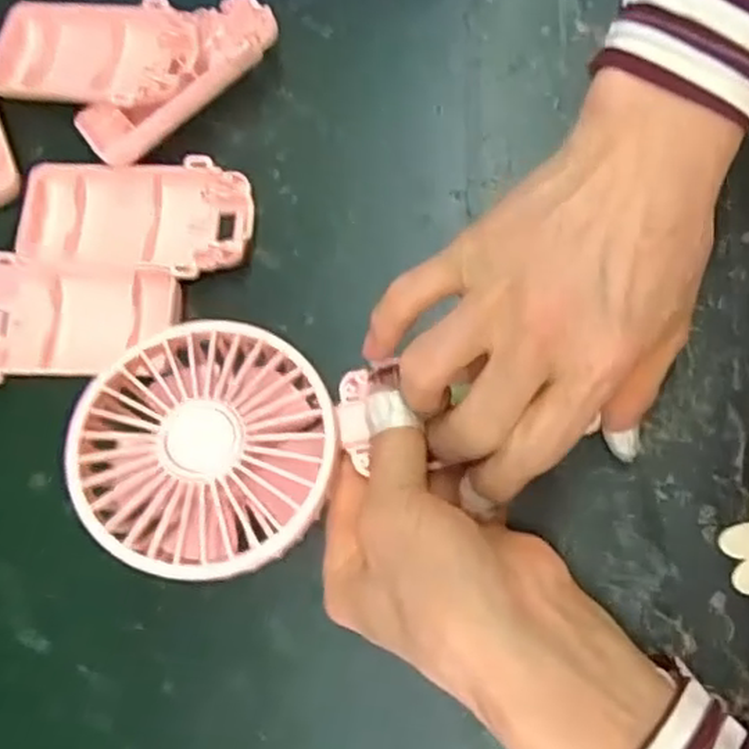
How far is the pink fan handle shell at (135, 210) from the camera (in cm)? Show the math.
Endpoints: (19, 217), (255, 217)
Real size: about 10.1 cm
Apparent size = 255 - 19 = 236 px
Focal length: about 780 px
Distance = focal length * real size / apparent size = 780 * 10.1 / 236 = 33.4 cm
